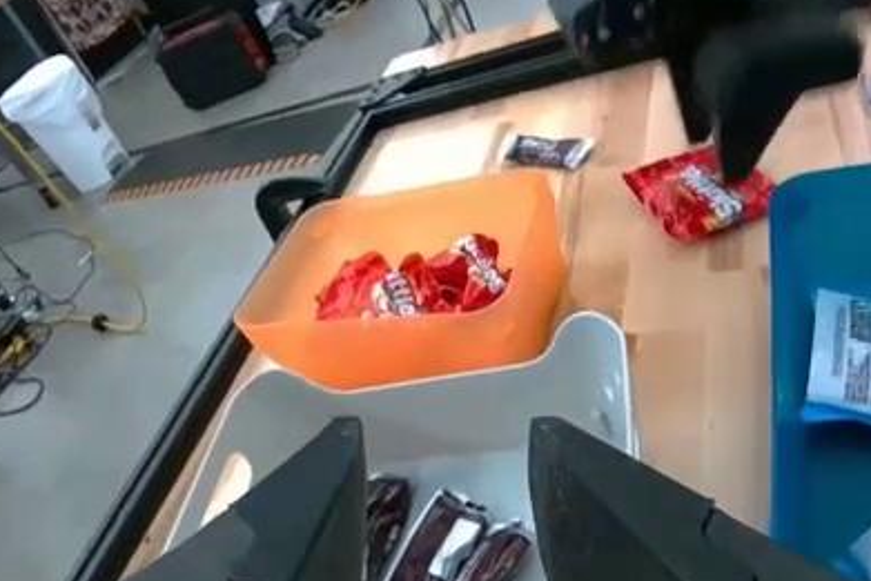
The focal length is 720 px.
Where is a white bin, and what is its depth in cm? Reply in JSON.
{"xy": [47, 103], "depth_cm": 367.4}
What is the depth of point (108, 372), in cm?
248.7
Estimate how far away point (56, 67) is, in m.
3.731
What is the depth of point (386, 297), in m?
0.445
